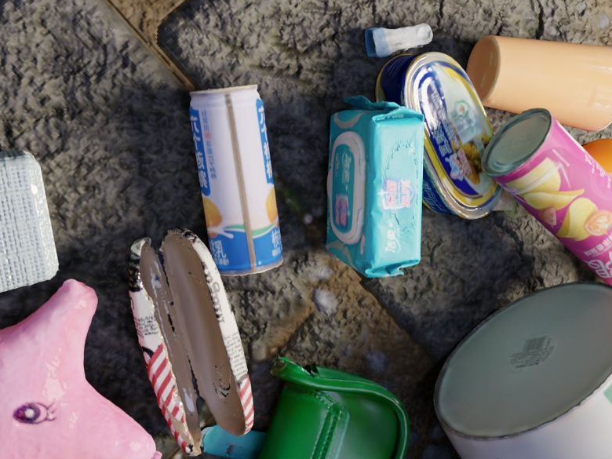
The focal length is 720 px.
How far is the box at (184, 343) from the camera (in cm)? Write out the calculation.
Opposite edges: (140, 239), (202, 452)
Physical span ≈ 16.2 cm
Apparent span = √((202 − 140)² + (452 − 239)²) = 222 px
Distance = focal length × physical span ÷ apparent span = 720 × 16.2 ÷ 222 = 52.5 cm
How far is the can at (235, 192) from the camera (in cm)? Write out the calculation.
Opposite edges: (222, 88), (247, 274)
Physical span ≈ 13.8 cm
Apparent span = √((247 − 222)² + (274 − 88)²) = 188 px
Distance = focal length × physical span ÷ apparent span = 720 × 13.8 ÷ 188 = 52.9 cm
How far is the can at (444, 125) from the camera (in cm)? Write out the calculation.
Opposite edges: (403, 53), (480, 218)
Physical span ≈ 15.2 cm
Apparent span = √((480 − 403)² + (218 − 53)²) = 182 px
Distance = focal length × physical span ÷ apparent span = 720 × 15.2 ÷ 182 = 60.1 cm
